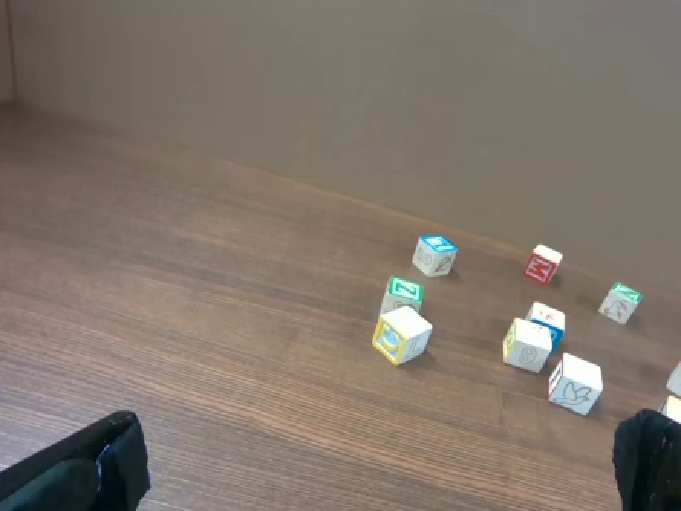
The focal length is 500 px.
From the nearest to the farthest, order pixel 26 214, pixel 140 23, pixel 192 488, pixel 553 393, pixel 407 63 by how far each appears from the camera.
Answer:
pixel 192 488 → pixel 553 393 → pixel 26 214 → pixel 407 63 → pixel 140 23

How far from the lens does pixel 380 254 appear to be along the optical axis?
0.519 metres

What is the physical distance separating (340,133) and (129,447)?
1.779ft

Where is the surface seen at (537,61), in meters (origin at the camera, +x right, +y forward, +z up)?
(0.212, 0.515, 0.208)

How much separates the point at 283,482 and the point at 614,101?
1.647 feet

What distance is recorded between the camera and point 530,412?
1.170ft

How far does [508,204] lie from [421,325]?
0.287 m

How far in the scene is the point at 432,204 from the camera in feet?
2.023

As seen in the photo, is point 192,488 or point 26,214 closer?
point 192,488

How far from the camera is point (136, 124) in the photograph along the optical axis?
660mm

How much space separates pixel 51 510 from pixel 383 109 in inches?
21.73

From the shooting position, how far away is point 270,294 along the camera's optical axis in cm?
42.2

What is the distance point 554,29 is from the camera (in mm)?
498

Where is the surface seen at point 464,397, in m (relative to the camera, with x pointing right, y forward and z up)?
(0.092, 0.359, -0.105)

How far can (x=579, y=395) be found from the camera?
0.357 m

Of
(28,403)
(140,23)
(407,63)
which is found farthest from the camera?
(140,23)

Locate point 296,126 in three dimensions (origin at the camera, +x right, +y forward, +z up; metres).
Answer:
(-0.052, 0.612, 0.156)

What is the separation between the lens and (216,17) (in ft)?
1.889

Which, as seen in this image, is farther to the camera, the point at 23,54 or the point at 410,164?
the point at 23,54

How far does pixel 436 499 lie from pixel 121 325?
238 mm

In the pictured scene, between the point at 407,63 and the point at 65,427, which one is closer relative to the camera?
the point at 65,427

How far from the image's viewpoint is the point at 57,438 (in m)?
0.275

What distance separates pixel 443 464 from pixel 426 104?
401 millimetres
